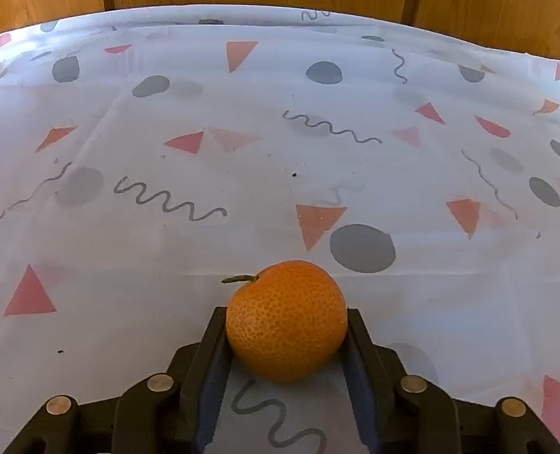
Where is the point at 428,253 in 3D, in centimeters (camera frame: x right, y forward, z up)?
(6.9, 15.0, -1.2)

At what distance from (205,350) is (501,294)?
0.132 m

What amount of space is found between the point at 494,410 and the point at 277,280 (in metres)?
0.071

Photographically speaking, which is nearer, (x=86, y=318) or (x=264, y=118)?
(x=86, y=318)

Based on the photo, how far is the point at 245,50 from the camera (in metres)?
0.250

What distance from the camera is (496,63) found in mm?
336

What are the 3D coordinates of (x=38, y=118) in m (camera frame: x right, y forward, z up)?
(-0.188, 0.211, 0.084)

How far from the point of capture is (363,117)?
22.9cm

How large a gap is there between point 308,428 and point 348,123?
18.7cm

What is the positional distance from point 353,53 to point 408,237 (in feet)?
0.580

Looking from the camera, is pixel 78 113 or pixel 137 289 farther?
pixel 78 113

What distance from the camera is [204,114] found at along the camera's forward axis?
0.219 m

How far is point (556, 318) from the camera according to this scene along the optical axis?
12.5 cm

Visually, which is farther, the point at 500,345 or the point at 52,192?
the point at 52,192

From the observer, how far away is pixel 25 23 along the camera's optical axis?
0.332m

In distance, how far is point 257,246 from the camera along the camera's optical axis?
148 mm

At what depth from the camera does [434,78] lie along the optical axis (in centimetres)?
25.6

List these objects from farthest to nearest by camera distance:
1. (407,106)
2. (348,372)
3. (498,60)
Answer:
(498,60), (407,106), (348,372)

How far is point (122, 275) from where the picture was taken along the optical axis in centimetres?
13.2

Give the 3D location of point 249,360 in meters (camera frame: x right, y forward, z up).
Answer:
(-0.009, 0.097, -0.039)

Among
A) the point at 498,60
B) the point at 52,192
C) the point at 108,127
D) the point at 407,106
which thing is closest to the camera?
the point at 52,192

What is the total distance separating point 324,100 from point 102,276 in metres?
0.189

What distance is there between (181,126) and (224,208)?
0.267 ft
